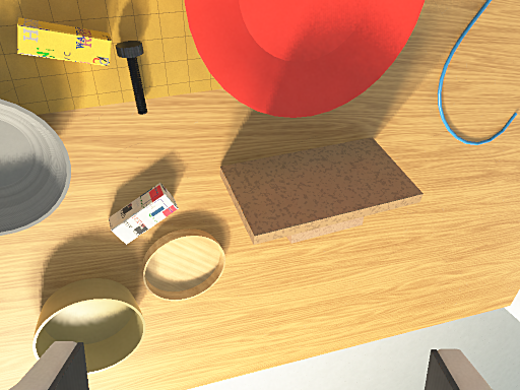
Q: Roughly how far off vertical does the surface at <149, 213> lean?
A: ~90°
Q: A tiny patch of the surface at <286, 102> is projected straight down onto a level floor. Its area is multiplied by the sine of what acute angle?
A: ~70°
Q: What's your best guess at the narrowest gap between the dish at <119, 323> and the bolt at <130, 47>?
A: ~17.4 centimetres
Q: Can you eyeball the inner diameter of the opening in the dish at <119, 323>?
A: ~9.6 centimetres
